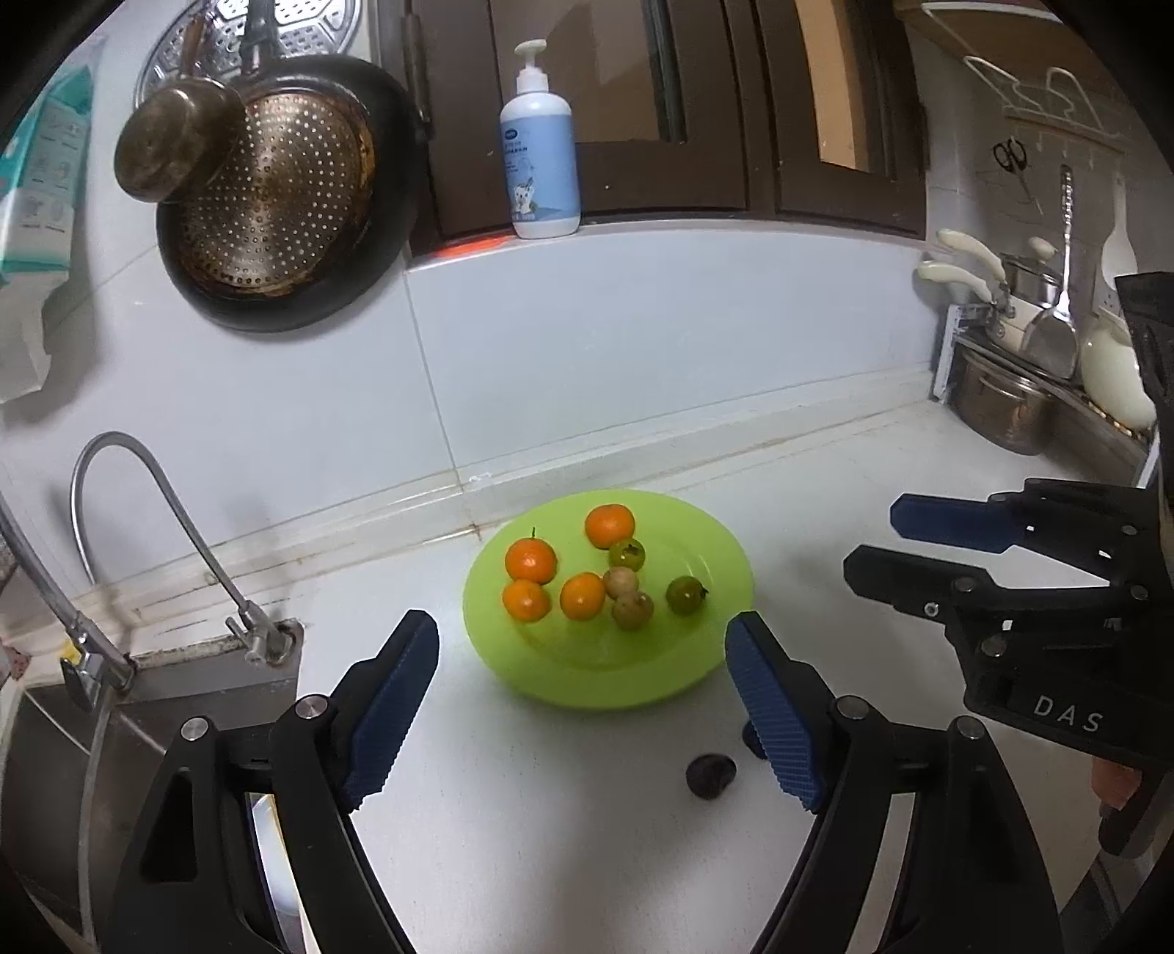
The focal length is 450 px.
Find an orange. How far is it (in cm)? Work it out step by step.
Location: (609, 525)
Edge pixels: (587, 535), (632, 513)
Size in pixels = √((632 - 587)² + (535 - 513)²) = 50 px
Actual size ≈ 4.1 cm
Depth = focal length × actual size / size in pixels = 450 × 4.1 / 50 = 36.9 cm
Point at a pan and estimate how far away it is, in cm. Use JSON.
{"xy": [307, 213], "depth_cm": 21.1}
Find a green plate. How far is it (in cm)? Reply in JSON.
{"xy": [560, 660], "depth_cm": 29.1}
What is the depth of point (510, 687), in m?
0.285
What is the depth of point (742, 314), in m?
0.405
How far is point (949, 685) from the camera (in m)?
0.222
